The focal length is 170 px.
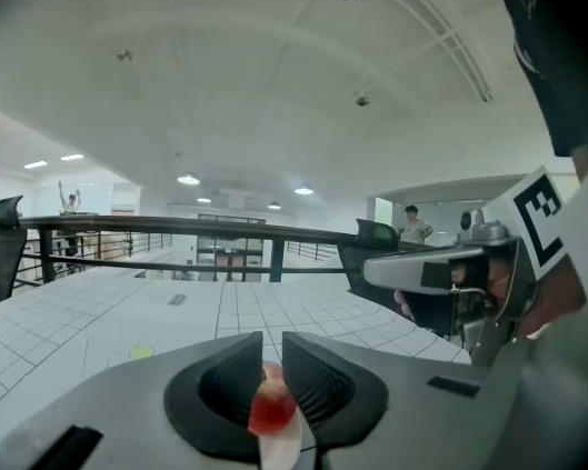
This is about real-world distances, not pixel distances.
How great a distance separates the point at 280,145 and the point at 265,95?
1.507 meters

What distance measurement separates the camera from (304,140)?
383.3 cm

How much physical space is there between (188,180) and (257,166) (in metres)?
2.233

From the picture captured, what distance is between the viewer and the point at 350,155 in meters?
4.145

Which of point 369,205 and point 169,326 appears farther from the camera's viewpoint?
point 369,205

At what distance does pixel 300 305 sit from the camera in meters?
0.511

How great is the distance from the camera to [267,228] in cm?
81.7

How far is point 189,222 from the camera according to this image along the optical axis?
0.666 meters

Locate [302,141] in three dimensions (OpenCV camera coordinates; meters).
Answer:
(0.248, -2.280, 3.870)

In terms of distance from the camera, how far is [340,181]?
180.75 inches

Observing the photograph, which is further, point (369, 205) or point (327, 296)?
point (369, 205)

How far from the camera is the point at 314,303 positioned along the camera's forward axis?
0.529m

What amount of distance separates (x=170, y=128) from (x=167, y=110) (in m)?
0.575

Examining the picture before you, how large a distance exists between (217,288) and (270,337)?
33.9cm

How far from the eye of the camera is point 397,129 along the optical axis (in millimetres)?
2999

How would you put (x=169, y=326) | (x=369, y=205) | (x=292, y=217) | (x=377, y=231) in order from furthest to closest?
(x=292, y=217), (x=369, y=205), (x=377, y=231), (x=169, y=326)

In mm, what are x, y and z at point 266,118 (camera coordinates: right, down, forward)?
(-522, -2439, 3111)

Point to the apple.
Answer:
(273, 407)
